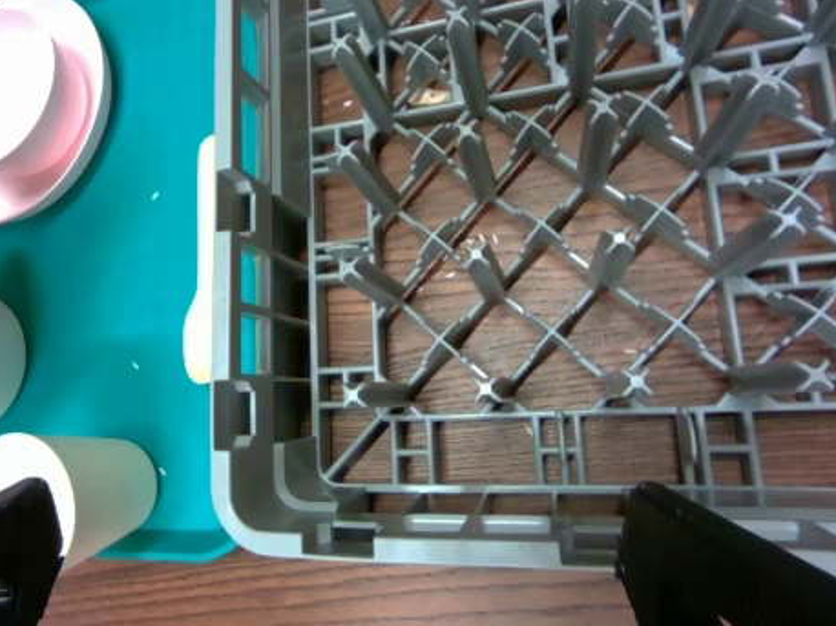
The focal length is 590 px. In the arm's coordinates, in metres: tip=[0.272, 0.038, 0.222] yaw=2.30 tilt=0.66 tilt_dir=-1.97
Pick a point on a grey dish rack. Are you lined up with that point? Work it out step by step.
Grey dish rack: pixel (741, 41)
Where the gripper would land, going straight down: (477, 428)
Error right in the picture ≈ 0.137 m
Error up in the picture ≈ 0.192 m
Picture right, in the arm's axes = (cos(yaw), sin(yaw)) = (cos(2.30), sin(2.30)) = (-0.666, 0.746)
Picture up, in the arm's axes = (-sin(yaw), cos(yaw)) = (-0.746, -0.666)
Move = error right * picture right + error up * picture up = 0.137 * (-0.666, 0.746) + 0.192 * (-0.746, -0.666) = (-0.234, -0.026) m
Target = tip + move = (0.272, 0.038) + (-0.234, -0.026) = (0.038, 0.012) m
Length of the move = sqrt((-0.234)^2 + (-0.026)^2) = 0.235 m
Lined up (within 0.02 m)? 0.235 >= 0.02, so no
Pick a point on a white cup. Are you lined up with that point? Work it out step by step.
White cup: pixel (97, 471)
Where the gripper would land, going straight down: (477, 428)
Error right in the picture ≈ -0.198 m
Error up in the picture ≈ -0.025 m
Picture right, in the arm's axes = (cos(yaw), sin(yaw)) = (cos(2.30), sin(2.30)) = (-0.666, 0.746)
Picture up, in the arm's axes = (-sin(yaw), cos(yaw)) = (-0.746, -0.666)
Move = error right * picture right + error up * picture up = -0.198 * (-0.666, 0.746) + (-0.025) * (-0.746, -0.666) = (0.151, -0.131) m
Target = tip + move = (0.272, 0.038) + (0.151, -0.131) = (0.423, -0.093) m
Length of the move = sqrt(0.151^2 + (-0.131)^2) = 0.200 m
Lined up (within 0.02 m)? 0.200 >= 0.02, so no
